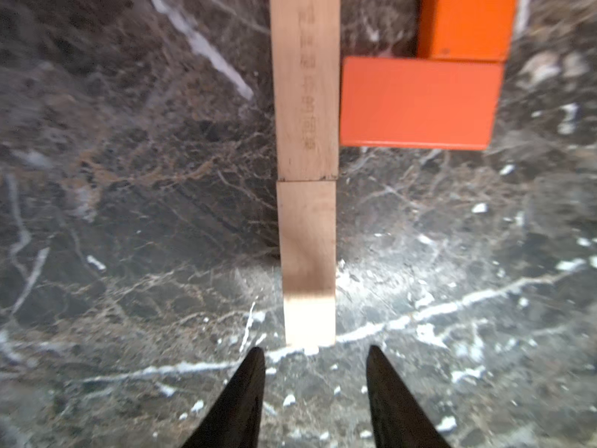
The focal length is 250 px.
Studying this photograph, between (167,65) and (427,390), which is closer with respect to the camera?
(167,65)

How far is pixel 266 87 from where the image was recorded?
107mm

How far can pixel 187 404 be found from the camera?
0.514 ft

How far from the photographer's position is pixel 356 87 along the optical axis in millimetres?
92

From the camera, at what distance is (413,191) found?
0.382 ft

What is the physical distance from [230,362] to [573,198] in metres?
0.20

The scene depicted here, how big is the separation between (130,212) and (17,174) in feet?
0.17

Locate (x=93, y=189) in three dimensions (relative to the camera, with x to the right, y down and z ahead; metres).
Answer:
(-0.094, -0.015, 0.121)

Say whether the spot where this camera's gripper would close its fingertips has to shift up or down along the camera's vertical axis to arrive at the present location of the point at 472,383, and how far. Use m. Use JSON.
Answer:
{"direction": "down", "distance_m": 0.041}

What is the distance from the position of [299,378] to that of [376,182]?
0.11 m

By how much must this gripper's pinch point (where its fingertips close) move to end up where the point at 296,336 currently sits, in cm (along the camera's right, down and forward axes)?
(-0.6, 0.3, 2.8)

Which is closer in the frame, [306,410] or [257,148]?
[257,148]

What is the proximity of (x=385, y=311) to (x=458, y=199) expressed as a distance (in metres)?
0.07

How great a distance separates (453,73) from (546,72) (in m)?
0.05

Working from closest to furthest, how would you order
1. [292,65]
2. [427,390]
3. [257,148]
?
[292,65] < [257,148] < [427,390]

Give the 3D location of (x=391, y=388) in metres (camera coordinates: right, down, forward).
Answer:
(0.027, 0.044, 0.071)

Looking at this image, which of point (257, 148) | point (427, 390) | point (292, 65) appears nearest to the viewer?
point (292, 65)

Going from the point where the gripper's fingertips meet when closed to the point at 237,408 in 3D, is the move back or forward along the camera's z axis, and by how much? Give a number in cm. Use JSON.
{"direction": "back", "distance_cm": 2.8}

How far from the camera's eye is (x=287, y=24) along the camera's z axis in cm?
8.8

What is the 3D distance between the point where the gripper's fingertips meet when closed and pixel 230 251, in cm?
6.2

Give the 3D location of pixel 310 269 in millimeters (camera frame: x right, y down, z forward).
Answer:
(6, 19, 114)

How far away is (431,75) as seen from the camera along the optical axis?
9.0 centimetres

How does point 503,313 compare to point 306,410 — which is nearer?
point 503,313

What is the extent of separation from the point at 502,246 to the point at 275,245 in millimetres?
115

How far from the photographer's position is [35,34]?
0.343 feet

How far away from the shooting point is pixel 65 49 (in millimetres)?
105

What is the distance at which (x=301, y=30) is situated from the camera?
0.290 feet
